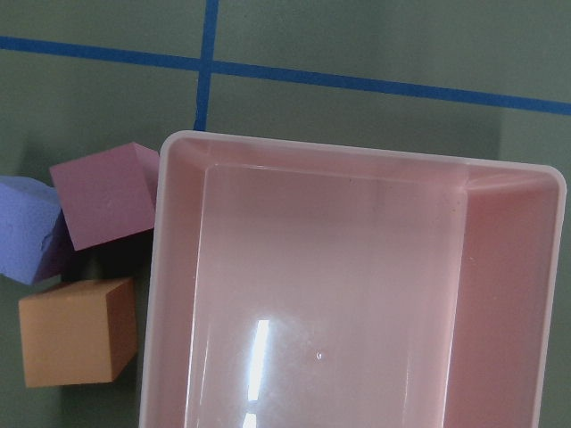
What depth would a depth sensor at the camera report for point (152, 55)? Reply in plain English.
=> Point (152, 55) lies at roughly 337 mm from the camera.
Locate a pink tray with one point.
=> (357, 295)
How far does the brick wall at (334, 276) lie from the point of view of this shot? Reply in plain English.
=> I can't answer that: there isn't a brick wall in the photo.
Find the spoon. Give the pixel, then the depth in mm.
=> I don't see the spoon anywhere in the frame.
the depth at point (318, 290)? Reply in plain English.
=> The distance from the camera to point (318, 290) is 350 mm.
